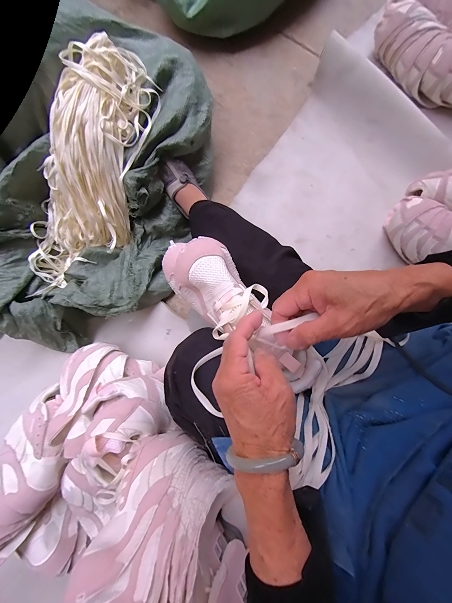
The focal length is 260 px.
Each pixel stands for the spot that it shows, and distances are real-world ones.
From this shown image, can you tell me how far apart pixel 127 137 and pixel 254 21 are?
691 mm

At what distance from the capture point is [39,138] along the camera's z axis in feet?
1.76

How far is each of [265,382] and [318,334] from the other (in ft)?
0.21

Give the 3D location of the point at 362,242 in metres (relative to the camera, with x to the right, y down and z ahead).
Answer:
(0.391, -0.170, 0.734)

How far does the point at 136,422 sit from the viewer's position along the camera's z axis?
1.325 feet

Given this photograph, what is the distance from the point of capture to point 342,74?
737mm

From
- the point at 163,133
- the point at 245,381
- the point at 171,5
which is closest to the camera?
the point at 245,381

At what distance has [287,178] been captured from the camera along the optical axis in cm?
76.4

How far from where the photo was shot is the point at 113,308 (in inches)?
23.50

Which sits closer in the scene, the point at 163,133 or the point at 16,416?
the point at 163,133

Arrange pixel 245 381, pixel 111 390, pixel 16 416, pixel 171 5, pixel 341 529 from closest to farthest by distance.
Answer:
pixel 245 381
pixel 341 529
pixel 111 390
pixel 16 416
pixel 171 5

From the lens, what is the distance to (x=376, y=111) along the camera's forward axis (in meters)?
0.74

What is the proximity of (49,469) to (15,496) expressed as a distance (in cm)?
5.8

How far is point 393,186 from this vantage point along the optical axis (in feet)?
2.52

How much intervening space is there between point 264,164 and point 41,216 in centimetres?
62.6

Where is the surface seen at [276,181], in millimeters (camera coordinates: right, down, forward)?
(150, -355, 759)

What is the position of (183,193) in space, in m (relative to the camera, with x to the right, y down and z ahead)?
(-0.105, -0.264, 0.626)

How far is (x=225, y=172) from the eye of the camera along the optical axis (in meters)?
0.78

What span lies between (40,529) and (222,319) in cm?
60.5

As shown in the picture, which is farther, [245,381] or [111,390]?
[111,390]

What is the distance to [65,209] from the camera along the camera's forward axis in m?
0.62

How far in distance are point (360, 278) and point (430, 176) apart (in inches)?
27.90

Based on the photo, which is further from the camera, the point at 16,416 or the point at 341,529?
the point at 16,416
